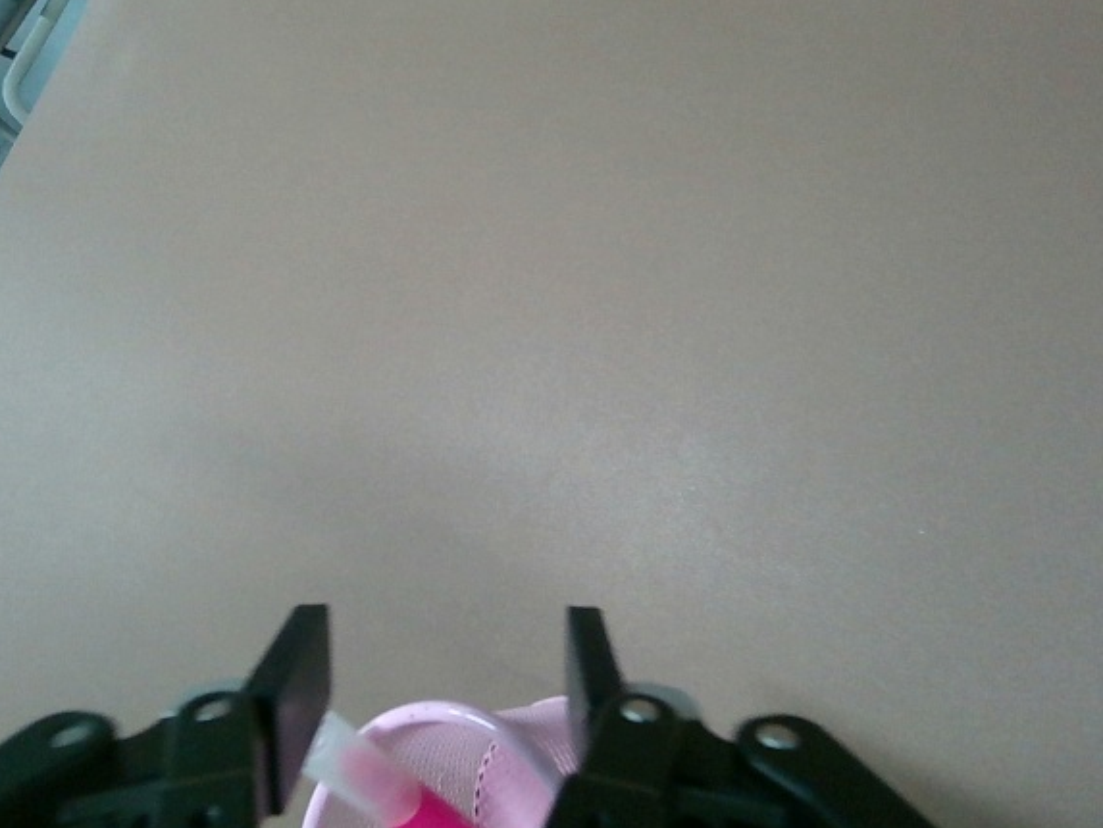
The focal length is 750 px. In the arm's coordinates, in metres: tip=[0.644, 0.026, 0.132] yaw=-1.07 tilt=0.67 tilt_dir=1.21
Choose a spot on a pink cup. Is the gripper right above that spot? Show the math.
Pink cup: at (507, 746)
Going straight down, the gripper lands at: (633, 686)
Error right in the picture ≈ -0.009 m
Error up in the picture ≈ -0.017 m
Picture right, in the arm's axes = (cos(yaw), sin(yaw)) = (cos(-1.07), sin(-1.07)) = (0.480, -0.877)
Picture up, in the arm's axes = (-sin(yaw), cos(yaw)) = (0.877, 0.480)
Move = error right × picture right + error up × picture up = -0.009 × (0.480, -0.877) + (-0.017) × (0.877, 0.480) = (-0.019, 0.000) m
Target = tip + move = (0.644, 0.026) + (-0.019, 0.000) = (0.625, 0.026) m
Distance to move = √((-0.019)² + 0.000²) = 0.019 m
Lined up (within 0.02 m)? 0.019 < 0.02, so yes
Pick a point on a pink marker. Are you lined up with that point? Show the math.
Pink marker: at (385, 794)
Going straight down, the gripper lands at: (633, 686)
Error right in the picture ≈ -0.035 m
Error up in the picture ≈ -0.027 m
Picture right, in the arm's axes = (cos(yaw), sin(yaw)) = (cos(-1.07), sin(-1.07)) = (0.480, -0.877)
Picture up, in the arm's axes = (-sin(yaw), cos(yaw)) = (0.877, 0.480)
Move = error right × picture right + error up × picture up = -0.035 × (0.480, -0.877) + (-0.027) × (0.877, 0.480) = (-0.040, 0.018) m
Target = tip + move = (0.644, 0.026) + (-0.040, 0.018) = (0.604, 0.044) m
Distance to move = √((-0.040)² + 0.018²) = 0.044 m
Lined up (within 0.02 m)? 0.044 ≥ 0.02, so no
